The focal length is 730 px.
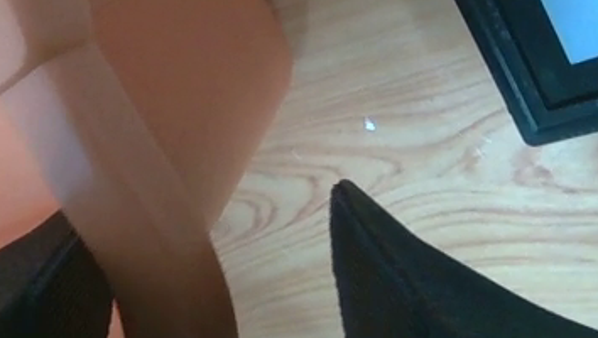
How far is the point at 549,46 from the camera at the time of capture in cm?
15.0

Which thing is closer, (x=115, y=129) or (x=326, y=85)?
(x=115, y=129)

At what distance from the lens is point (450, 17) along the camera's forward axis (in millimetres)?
177

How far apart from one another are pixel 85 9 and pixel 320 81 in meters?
0.12

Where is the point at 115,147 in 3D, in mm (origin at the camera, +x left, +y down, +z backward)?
(24, -3, -95)

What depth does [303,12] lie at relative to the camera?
7.61 inches

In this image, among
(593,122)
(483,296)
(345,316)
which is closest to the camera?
(483,296)

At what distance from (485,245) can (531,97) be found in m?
0.06

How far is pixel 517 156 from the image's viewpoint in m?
0.19

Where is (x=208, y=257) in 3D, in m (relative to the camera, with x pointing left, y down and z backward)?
(0.013, 0.013, -0.106)

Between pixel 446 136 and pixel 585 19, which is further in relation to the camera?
pixel 446 136

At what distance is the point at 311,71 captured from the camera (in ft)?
0.66

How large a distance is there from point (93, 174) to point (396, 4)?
10.7cm

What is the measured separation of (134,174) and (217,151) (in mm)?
51

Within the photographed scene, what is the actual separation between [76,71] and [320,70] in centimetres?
11.5

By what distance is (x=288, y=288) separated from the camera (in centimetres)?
25.4

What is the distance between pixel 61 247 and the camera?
0.329 ft

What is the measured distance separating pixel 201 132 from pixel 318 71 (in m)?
0.07

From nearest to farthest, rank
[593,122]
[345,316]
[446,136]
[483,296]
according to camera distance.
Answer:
[483,296], [345,316], [593,122], [446,136]

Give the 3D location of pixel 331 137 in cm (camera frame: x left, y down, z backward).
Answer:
(-0.9, -0.9, -21.1)

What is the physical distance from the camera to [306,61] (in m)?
0.20

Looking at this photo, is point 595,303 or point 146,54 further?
point 595,303

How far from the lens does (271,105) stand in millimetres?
178
